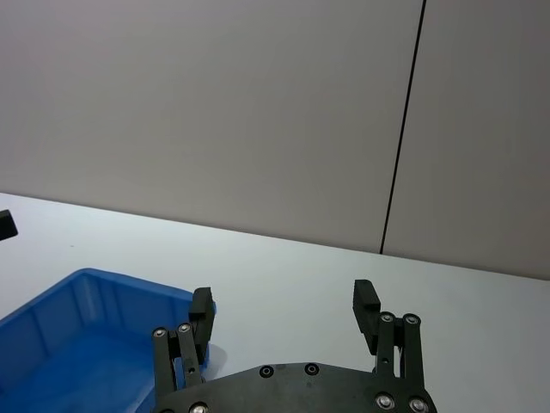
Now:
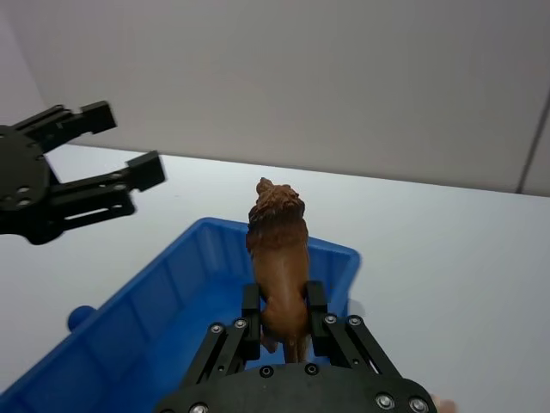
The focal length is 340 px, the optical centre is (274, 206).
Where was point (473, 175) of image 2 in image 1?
[343, 236]
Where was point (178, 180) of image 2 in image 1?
[74, 229]
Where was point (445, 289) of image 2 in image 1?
[299, 335]
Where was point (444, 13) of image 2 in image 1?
[310, 107]
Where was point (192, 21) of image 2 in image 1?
[104, 87]
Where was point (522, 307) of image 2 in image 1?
[355, 349]
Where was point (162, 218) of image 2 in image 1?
[52, 267]
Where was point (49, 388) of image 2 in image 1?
out of view
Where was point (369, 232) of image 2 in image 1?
[247, 285]
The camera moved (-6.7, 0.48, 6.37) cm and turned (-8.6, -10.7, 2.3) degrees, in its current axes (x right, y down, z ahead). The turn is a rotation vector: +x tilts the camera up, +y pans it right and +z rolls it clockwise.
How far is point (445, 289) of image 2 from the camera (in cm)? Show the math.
Match in image 1: (299, 335)
Lens distortion: small
Without the rotation = (299, 335) rotated by (8.6, 10.7, -2.3) degrees = (366, 280)
Shift in x = 366 - 445 = -79 px
Pixels from centre = 366 - 274 = 92 px
Depth = (focal length * move right - pixels from centre * move ahead) / shift = (340 * (-6.7) - 92 * 6.37) / (-79) = (-2278 - 586.04) / (-79) = -2864.04 / (-79) = 36.3 cm
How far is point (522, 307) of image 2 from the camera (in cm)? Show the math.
Match in image 1: (355, 349)
Lens distortion: small
Without the rotation = (355, 349) rotated by (8.6, 10.7, -2.3) degrees = (425, 294)
Shift in x = 425 - 522 = -97 px
Pixels from centre = 425 - 274 = 151 px
Depth = (focal length * move right - pixels from centre * move ahead) / shift = (340 * (-6.7) - 151 * 6.37) / (-97) = (-2278 - 961.87) / (-97) = -3239.87 / (-97) = 33.4 cm
